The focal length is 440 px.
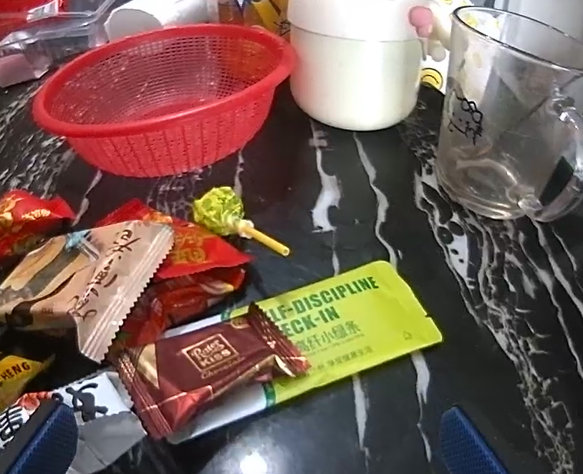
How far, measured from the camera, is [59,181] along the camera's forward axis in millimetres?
280

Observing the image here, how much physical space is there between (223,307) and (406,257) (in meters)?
0.099

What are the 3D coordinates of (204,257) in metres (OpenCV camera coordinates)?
(-0.040, 0.009, 0.201)

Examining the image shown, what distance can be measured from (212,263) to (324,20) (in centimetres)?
16.3

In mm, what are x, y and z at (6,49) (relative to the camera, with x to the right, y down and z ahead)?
(-327, -230, 407)

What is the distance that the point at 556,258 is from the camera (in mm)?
230

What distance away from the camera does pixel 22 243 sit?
211 mm

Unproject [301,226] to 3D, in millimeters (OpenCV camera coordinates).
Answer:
(5, -6, 244)

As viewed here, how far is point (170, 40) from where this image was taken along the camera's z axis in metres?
0.336

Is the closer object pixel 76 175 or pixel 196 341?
pixel 196 341

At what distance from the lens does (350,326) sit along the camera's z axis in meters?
0.186

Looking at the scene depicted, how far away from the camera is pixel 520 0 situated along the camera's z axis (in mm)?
1561

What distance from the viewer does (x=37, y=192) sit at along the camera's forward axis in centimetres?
27.2

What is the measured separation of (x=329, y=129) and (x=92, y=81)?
0.188 m

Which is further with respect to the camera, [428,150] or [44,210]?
[428,150]

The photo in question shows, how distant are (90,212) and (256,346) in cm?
15.6

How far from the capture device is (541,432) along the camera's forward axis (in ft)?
0.513

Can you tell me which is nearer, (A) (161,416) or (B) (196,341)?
(A) (161,416)

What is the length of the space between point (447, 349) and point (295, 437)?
0.263 ft

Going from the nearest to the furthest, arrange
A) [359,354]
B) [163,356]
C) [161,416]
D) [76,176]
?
[161,416], [163,356], [359,354], [76,176]

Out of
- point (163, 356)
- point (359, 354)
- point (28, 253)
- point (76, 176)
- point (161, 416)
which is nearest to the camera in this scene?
point (161, 416)

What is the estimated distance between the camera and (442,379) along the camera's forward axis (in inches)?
6.99

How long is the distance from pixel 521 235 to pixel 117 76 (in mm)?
321
